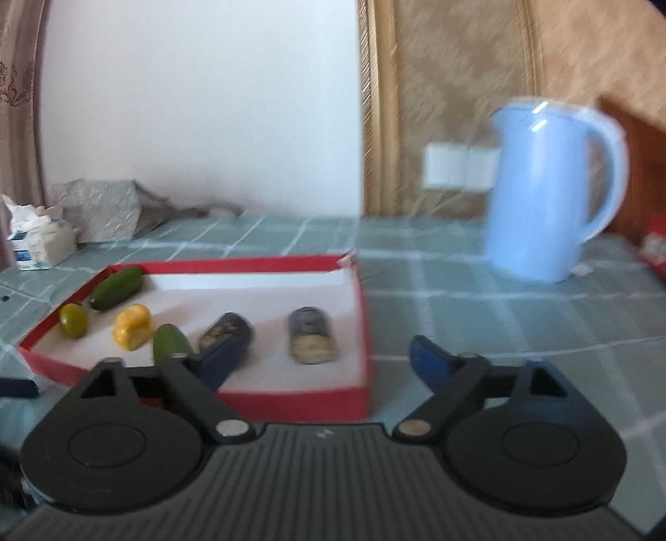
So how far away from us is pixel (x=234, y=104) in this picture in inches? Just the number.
26.9
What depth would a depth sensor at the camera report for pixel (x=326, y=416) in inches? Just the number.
6.7
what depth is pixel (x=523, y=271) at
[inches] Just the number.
13.5
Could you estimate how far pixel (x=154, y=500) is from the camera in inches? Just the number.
1.3
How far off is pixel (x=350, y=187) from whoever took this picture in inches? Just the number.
28.8
